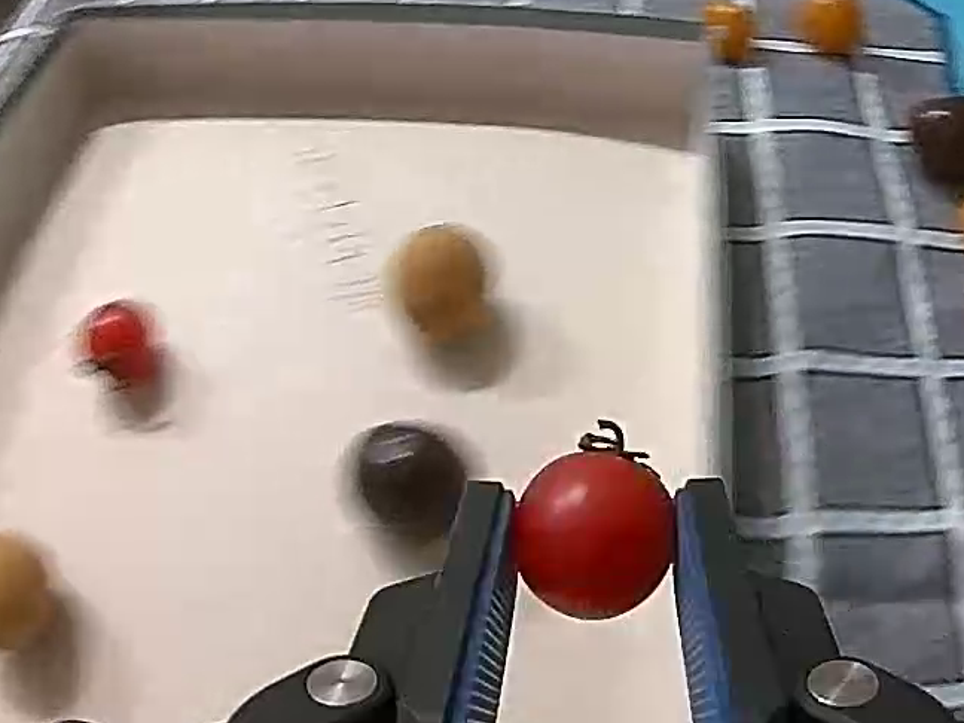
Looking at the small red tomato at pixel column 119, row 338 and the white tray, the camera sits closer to the small red tomato.
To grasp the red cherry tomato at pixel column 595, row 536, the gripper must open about 2.2 cm.
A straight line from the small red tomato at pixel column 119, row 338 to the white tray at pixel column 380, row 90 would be 11.3 cm long.
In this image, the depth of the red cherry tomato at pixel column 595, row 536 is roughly 11.1 cm.
